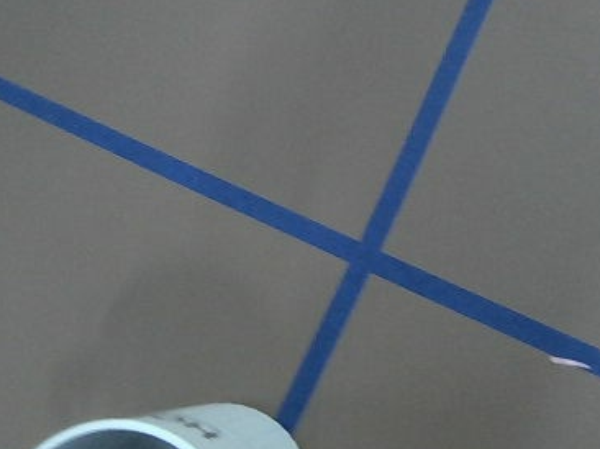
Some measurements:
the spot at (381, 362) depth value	12 inches
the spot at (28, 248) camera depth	14 inches
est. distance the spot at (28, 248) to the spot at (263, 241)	4 inches
